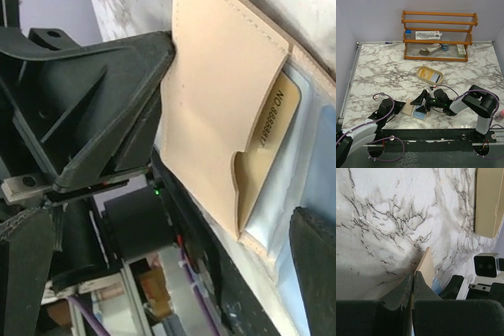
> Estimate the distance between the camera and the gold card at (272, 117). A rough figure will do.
The gold card at (272, 117) sits about 14 cm away.
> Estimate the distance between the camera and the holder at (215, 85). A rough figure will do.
The holder at (215, 85) sits about 16 cm away.
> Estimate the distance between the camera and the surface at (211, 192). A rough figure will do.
The surface at (211, 192) sits about 20 cm away.
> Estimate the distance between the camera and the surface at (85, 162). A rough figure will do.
The surface at (85, 162) sits about 20 cm away.
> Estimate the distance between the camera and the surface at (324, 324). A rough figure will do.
The surface at (324, 324) sits about 11 cm away.
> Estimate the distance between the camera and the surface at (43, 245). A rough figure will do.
The surface at (43, 245) sits about 14 cm away.
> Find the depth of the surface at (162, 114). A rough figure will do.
Looks like 21 cm.
